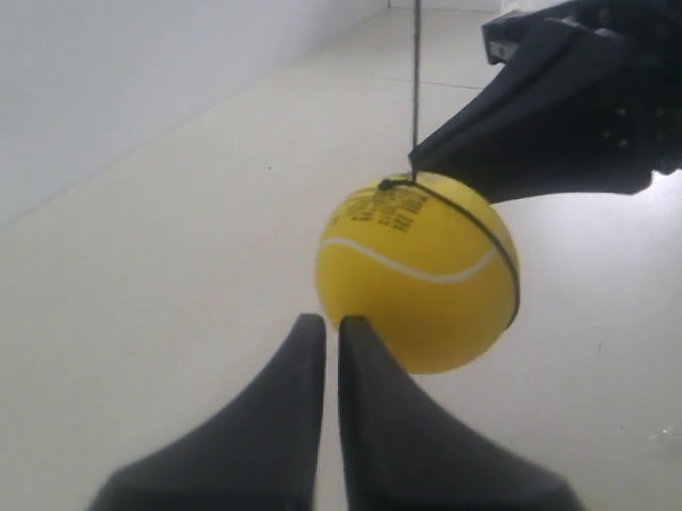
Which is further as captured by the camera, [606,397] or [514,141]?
[606,397]

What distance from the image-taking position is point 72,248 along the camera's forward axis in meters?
0.456

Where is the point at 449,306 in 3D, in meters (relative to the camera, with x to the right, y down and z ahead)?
(0.028, 0.019, 0.131)

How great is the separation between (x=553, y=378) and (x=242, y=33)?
0.606m

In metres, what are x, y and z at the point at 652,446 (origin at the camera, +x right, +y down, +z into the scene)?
(0.159, 0.109, 0.269)

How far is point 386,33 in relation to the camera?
3.069 feet

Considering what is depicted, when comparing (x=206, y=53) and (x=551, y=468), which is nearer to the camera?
(x=551, y=468)

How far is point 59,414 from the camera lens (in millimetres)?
314

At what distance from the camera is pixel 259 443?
65 millimetres

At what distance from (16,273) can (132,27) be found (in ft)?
0.949

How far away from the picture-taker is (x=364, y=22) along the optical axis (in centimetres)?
99.9

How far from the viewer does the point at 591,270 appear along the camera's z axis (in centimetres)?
38.0

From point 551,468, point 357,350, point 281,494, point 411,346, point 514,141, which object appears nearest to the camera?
point 281,494

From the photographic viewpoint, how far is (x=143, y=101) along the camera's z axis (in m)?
0.601

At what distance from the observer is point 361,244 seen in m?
0.134

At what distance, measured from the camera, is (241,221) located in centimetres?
47.2

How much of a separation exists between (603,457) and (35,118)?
522 millimetres

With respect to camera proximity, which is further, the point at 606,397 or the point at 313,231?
the point at 313,231

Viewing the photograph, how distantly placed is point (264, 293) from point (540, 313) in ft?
0.634

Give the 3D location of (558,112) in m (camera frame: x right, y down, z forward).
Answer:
(0.069, -0.037, 0.165)

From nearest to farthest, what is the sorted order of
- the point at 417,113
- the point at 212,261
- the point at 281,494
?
the point at 281,494
the point at 212,261
the point at 417,113

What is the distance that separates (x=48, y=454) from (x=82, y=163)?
1.114 ft

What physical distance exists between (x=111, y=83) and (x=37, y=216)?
15.9 cm
